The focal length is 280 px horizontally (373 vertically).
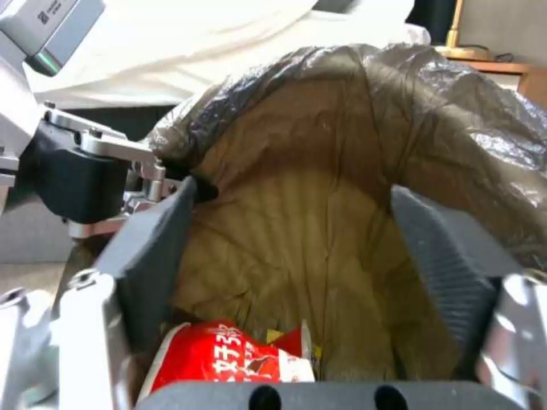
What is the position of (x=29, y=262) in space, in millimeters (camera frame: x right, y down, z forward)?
(-633, 108, 716)

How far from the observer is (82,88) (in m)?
0.595

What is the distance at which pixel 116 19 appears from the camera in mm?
566

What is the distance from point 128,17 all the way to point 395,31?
0.745 metres

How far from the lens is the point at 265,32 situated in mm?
706

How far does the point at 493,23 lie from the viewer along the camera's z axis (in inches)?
33.40

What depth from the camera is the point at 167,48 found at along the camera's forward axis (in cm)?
61.6

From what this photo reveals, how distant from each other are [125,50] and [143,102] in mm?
96

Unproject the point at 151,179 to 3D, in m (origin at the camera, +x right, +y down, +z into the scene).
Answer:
(-0.089, -0.015, 0.201)

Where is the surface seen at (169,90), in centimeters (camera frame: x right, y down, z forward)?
(-25.2, -21.1, 67.0)

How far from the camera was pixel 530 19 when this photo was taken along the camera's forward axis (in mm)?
772

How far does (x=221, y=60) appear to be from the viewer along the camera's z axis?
2.242 feet

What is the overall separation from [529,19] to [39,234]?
138.0 cm

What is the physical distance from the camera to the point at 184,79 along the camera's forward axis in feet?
2.199

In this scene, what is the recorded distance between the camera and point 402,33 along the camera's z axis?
2.802ft
